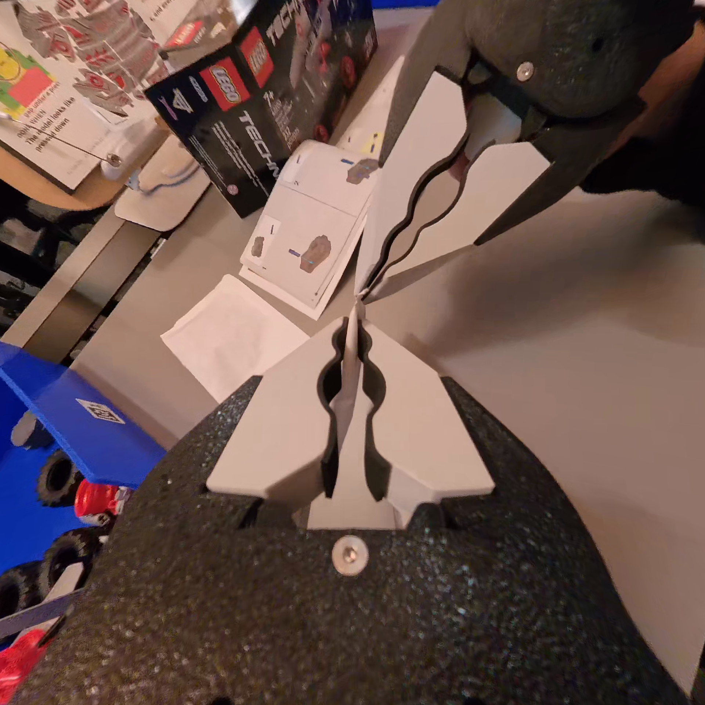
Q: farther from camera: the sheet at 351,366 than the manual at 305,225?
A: no
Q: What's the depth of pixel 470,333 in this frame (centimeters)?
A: 24.2 centimetres
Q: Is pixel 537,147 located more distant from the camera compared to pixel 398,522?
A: no
